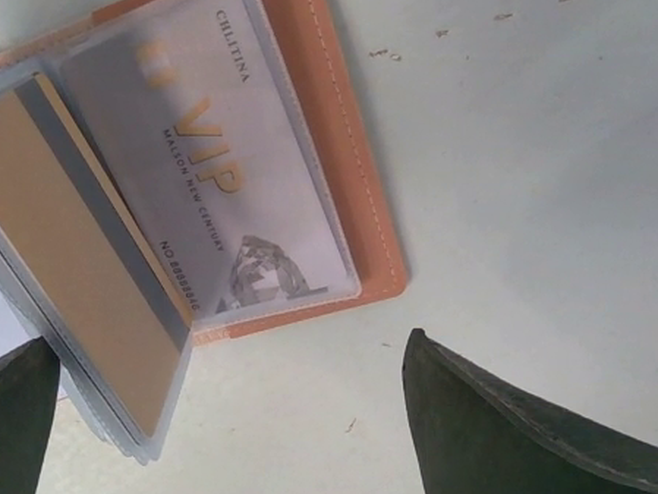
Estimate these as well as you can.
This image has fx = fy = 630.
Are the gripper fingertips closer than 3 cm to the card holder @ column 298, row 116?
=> No.
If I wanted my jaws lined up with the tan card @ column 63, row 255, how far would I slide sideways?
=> From here, 3.8 cm to the left.
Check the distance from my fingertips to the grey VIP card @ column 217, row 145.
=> It's 5.8 cm.
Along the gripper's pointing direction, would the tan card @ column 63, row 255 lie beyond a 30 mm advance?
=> No.
